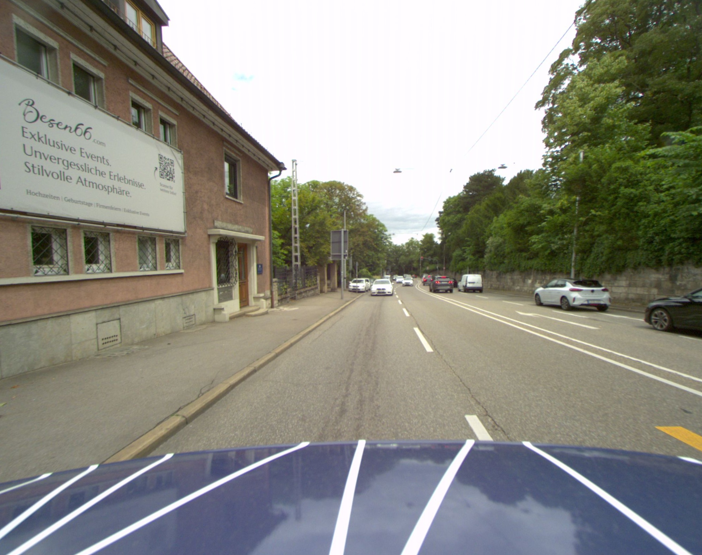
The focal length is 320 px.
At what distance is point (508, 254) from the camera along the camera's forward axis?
1193 inches

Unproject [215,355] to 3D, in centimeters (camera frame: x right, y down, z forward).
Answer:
(-272, 159, 660)

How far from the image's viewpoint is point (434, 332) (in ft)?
29.9

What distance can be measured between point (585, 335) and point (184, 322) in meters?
10.5

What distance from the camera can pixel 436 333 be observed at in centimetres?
900

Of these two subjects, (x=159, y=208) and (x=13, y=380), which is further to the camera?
(x=159, y=208)

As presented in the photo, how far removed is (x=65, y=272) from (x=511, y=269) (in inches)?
1215

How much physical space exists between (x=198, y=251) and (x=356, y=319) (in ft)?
20.5

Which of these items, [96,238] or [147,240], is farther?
[147,240]

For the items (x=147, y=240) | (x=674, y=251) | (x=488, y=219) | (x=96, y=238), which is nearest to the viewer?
(x=96, y=238)

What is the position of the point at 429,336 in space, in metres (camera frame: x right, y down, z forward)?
(2.14, 1.59, 8.56)

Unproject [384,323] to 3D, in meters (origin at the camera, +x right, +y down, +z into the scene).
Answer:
(1.21, 1.62, 11.25)

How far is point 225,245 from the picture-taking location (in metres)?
11.1

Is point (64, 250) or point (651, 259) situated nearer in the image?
point (64, 250)

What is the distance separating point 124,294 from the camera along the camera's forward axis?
6.80 m

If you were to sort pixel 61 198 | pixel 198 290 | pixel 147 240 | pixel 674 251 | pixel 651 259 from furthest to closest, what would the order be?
pixel 651 259 → pixel 674 251 → pixel 198 290 → pixel 147 240 → pixel 61 198

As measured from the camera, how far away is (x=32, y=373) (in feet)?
16.3

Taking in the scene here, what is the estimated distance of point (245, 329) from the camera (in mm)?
9645

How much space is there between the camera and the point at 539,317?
1177 centimetres

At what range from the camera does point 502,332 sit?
8787 mm

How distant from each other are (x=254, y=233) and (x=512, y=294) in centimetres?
2163

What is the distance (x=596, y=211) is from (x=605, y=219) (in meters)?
0.75

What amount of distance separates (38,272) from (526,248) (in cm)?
3194
